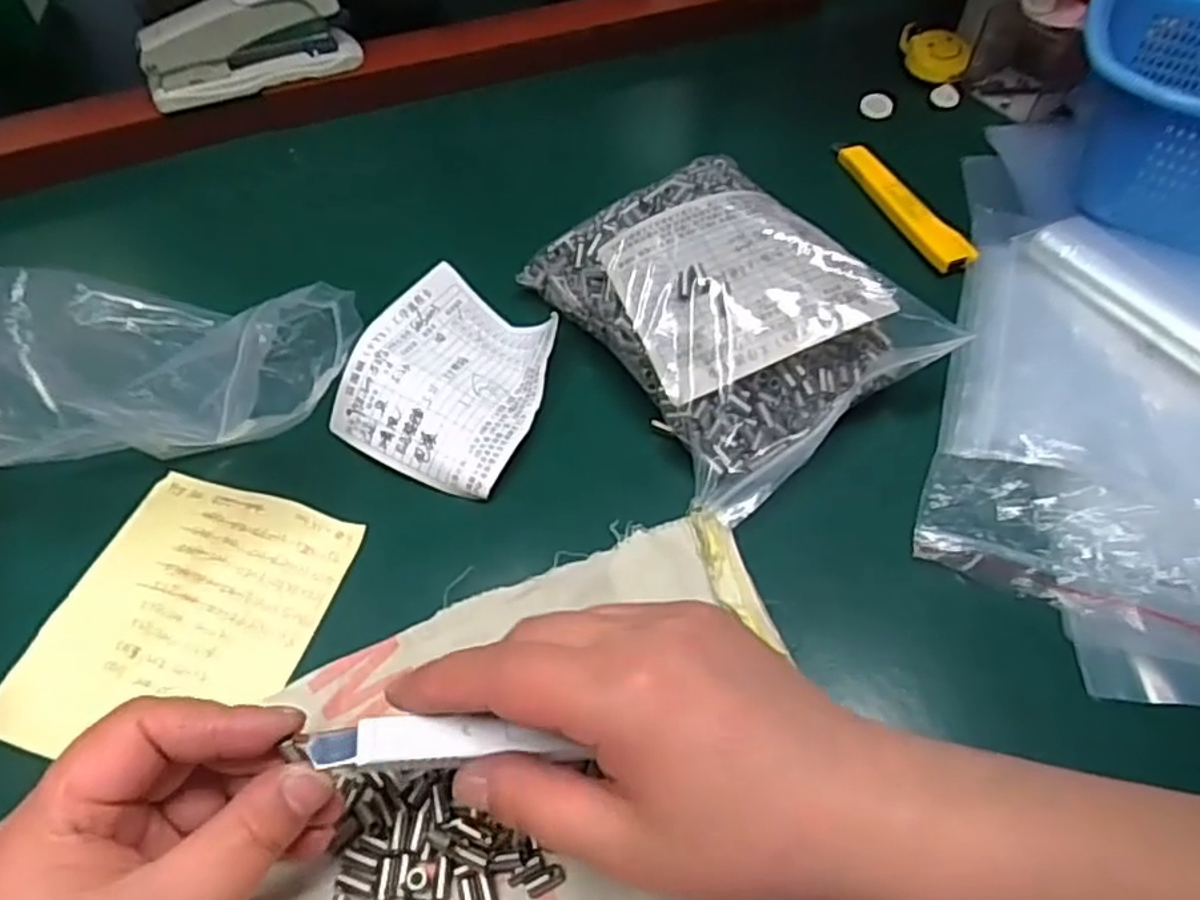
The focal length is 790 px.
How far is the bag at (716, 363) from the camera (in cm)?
37.4
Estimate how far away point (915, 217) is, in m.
0.455
